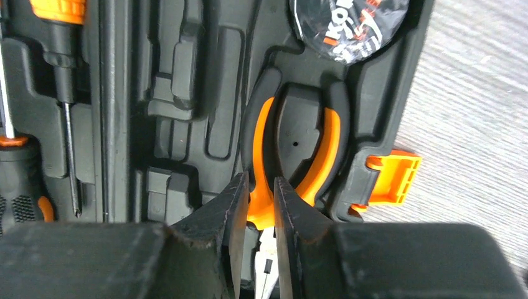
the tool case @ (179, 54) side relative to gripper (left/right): Left
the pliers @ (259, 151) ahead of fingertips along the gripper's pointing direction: 13 millimetres
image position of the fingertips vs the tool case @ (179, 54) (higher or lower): Lower
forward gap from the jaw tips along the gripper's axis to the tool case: 44 millimetres
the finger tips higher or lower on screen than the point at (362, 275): Higher
